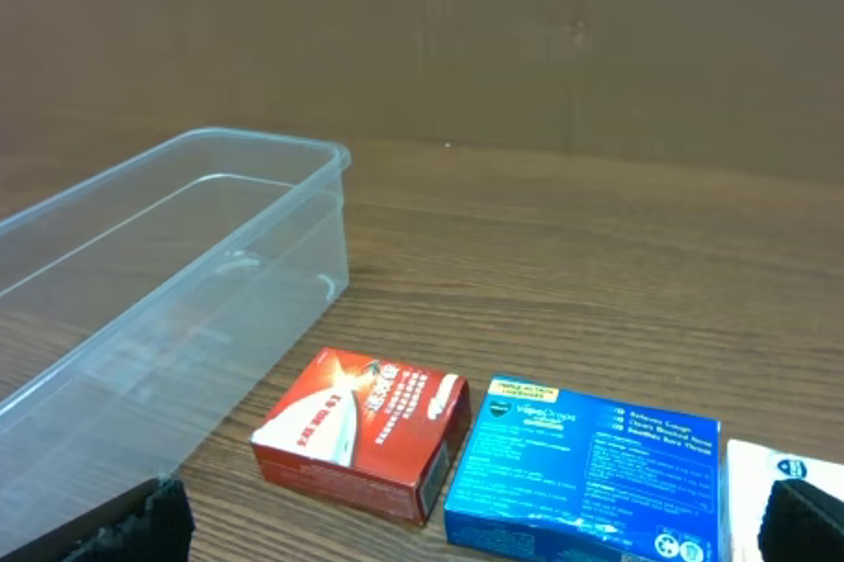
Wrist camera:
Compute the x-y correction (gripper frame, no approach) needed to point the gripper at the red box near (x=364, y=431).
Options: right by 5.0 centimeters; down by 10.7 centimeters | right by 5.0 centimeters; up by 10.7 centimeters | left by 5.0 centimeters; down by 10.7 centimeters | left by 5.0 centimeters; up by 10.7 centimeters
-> left by 5.0 centimeters; down by 10.7 centimeters
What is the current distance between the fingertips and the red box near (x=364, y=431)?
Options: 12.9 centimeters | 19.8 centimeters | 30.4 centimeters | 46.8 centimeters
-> 19.8 centimeters
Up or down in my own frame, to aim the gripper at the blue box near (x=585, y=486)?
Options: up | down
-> down
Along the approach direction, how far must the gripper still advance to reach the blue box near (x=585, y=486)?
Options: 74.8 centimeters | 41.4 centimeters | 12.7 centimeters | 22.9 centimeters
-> 12.7 centimeters
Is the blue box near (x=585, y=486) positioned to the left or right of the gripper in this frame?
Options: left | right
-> right
